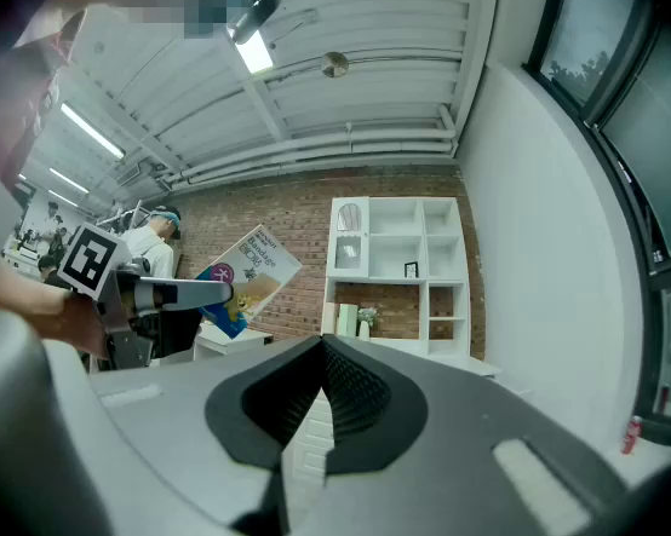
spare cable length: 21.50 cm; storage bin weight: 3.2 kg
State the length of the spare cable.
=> The spare cable is 21.50 cm long.
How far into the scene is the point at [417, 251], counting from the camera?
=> 1.38m
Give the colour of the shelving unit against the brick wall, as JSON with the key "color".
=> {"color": "white"}
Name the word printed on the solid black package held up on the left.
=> It's not black; it's mostly white and blue, reading "Bandage".
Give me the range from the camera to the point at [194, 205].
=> 2.22m
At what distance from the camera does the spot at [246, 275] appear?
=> 0.22m
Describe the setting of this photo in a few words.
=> An indoor workspace with metal ceiling beams
